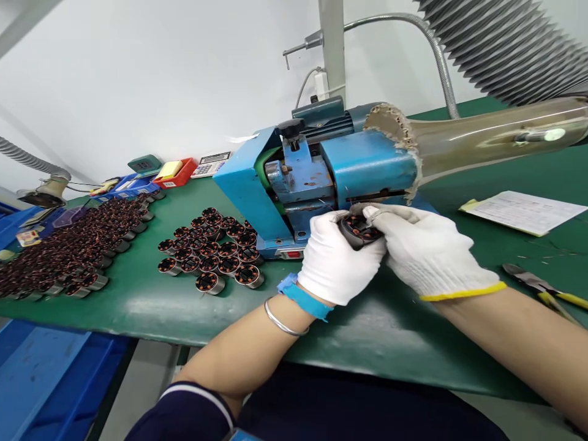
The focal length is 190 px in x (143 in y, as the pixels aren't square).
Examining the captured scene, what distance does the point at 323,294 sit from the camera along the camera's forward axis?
0.22 m

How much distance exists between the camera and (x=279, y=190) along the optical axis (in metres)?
0.24

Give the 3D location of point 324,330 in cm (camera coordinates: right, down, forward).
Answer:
(4.4, 23.1, 32.7)

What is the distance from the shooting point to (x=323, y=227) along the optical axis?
22.6 centimetres

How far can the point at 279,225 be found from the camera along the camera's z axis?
11.60 inches

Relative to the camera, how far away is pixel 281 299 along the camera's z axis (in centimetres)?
23.0

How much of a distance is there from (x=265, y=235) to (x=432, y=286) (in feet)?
0.69

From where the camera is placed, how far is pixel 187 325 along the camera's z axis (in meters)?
0.30

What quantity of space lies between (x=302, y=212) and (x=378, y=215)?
9.3 centimetres

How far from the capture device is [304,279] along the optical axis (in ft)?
0.77

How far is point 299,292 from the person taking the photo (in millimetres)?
225

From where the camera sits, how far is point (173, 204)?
0.69 meters

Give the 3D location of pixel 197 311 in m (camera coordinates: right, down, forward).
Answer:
(-0.170, 0.215, 0.315)

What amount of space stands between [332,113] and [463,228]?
13.63 inches

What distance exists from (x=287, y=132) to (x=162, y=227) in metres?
0.58

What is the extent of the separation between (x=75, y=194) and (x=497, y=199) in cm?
171.7

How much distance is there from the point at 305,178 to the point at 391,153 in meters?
0.09

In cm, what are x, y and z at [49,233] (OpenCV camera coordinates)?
(-106.0, 7.5, 61.7)
